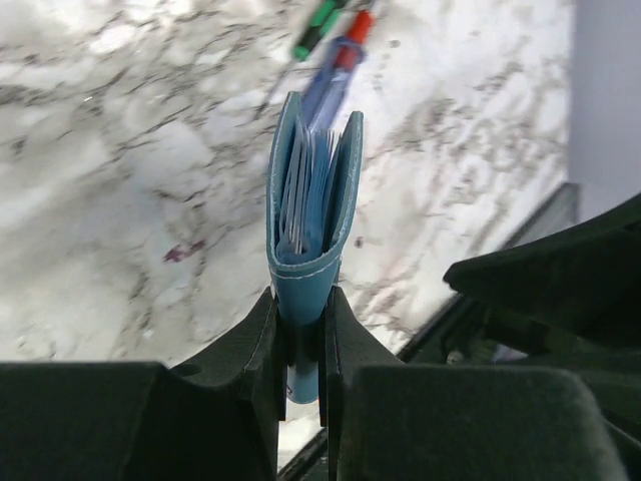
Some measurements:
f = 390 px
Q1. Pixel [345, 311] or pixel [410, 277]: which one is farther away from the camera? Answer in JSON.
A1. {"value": "pixel [410, 277]"}

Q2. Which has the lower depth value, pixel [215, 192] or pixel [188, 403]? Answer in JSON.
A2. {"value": "pixel [188, 403]"}

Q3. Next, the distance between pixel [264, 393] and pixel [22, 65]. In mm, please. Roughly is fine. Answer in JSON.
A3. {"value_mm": 173}

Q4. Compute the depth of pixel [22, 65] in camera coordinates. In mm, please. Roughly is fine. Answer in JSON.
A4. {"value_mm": 160}

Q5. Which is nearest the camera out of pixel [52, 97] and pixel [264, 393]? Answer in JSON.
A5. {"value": "pixel [264, 393]"}

